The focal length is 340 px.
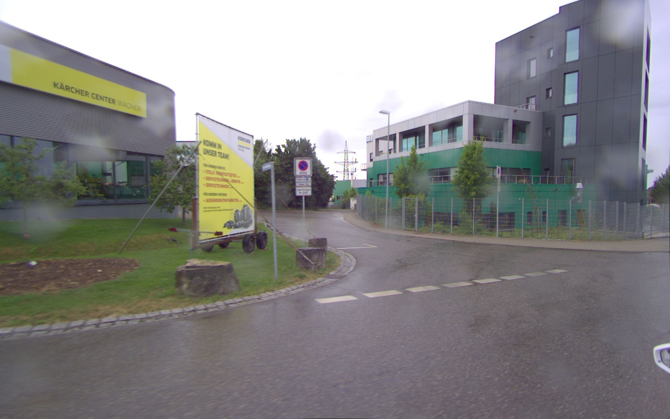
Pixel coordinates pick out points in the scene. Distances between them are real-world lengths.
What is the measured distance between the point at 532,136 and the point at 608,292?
3582 centimetres

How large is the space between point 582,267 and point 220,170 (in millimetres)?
11148

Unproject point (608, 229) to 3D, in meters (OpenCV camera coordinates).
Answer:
(15.37, 0.98, 19.52)

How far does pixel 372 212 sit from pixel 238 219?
16342 mm

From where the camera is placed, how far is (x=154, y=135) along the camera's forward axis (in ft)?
75.3

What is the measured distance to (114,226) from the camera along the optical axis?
15691 millimetres

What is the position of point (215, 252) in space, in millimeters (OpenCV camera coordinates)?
(-3834, 1227, 10780)

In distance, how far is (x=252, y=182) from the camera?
13480 millimetres

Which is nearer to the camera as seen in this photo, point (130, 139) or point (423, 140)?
point (130, 139)

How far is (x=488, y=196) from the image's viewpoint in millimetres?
26847

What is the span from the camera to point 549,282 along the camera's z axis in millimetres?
7402

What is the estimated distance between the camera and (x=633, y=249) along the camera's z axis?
1503 cm

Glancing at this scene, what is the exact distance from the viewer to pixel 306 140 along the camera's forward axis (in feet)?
141

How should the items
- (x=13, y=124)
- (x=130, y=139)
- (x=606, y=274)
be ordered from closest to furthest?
(x=606, y=274) < (x=13, y=124) < (x=130, y=139)

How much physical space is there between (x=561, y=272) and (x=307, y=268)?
6.49 meters

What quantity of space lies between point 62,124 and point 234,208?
1208 centimetres

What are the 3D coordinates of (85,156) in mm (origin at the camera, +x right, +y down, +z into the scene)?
(-20050, -4229, 27316)

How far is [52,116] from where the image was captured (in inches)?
663

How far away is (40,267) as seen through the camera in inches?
292

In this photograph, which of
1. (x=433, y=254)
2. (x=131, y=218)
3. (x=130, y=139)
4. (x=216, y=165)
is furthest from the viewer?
(x=130, y=139)

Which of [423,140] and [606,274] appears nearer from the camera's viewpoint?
[606,274]

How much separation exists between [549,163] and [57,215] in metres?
41.9

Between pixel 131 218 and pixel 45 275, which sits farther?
pixel 131 218
